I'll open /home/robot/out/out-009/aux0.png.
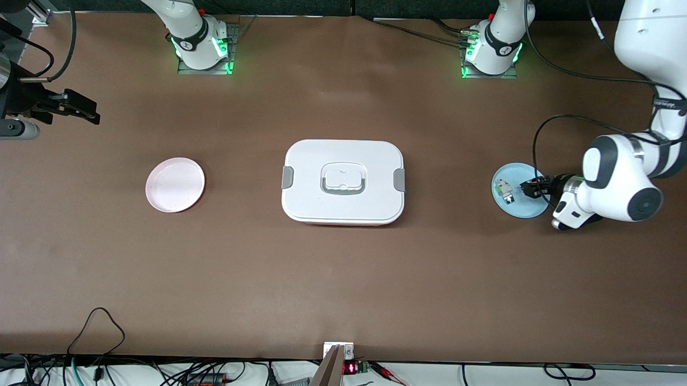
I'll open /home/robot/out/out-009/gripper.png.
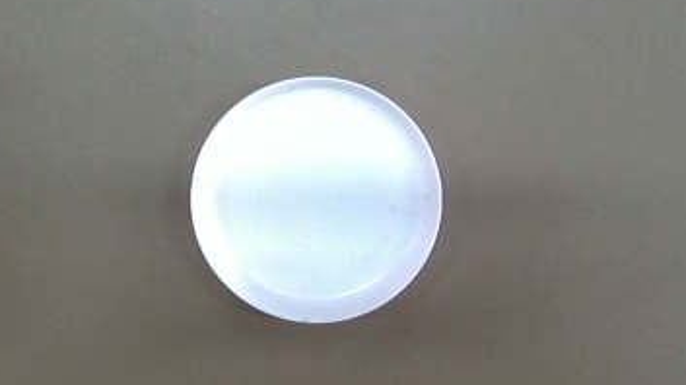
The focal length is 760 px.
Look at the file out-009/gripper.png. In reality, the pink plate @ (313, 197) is 18.5 cm wide.
